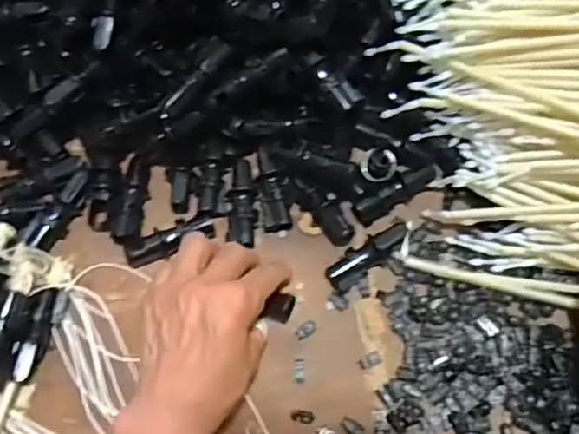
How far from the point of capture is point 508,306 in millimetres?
424

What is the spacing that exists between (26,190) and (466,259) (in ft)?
1.08

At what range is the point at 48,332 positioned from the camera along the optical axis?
414 millimetres

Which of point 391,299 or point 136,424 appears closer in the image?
point 136,424

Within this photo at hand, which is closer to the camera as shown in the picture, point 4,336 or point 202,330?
point 202,330

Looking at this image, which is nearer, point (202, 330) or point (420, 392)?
point (202, 330)

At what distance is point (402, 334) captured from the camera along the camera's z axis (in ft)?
1.37

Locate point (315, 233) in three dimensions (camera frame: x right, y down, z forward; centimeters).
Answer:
(2.0, 1.3, 45.1)

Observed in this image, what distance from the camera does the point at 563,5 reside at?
0.40 metres

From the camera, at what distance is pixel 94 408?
0.40m

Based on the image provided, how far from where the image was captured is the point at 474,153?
43.1 centimetres

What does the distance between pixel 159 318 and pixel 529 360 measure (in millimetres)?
251

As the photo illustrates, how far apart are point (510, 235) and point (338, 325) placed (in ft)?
0.45

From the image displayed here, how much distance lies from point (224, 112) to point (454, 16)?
173 mm

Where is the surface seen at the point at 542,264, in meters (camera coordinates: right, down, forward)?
(0.178, 0.033, 0.418)

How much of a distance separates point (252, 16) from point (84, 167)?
0.17 m

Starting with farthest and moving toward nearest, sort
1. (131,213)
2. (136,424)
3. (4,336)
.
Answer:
(131,213) → (4,336) → (136,424)

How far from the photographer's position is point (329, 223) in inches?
17.03

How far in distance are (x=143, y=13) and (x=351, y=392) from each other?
0.31 meters

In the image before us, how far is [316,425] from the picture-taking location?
39.8 centimetres

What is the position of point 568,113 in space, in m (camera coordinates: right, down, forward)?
(0.182, -0.068, 0.389)

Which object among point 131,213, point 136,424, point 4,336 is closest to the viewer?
point 136,424

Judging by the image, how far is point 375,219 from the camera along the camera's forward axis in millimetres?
447
